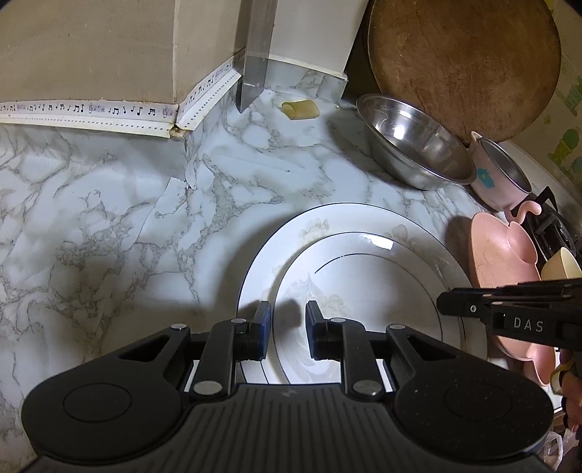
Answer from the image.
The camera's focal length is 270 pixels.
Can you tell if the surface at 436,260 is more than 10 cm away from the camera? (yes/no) Yes
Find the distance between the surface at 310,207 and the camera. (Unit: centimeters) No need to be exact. Roughly 26 cm
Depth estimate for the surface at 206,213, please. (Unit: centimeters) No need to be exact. Roughly 23 cm
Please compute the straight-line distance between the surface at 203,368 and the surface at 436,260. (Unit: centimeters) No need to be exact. Roughly 21 cm
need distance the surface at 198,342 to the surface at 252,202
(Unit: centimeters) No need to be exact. Roughly 17 cm
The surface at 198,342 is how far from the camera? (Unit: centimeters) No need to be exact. Roughly 9 cm
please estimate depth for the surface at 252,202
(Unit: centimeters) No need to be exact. Roughly 25 cm
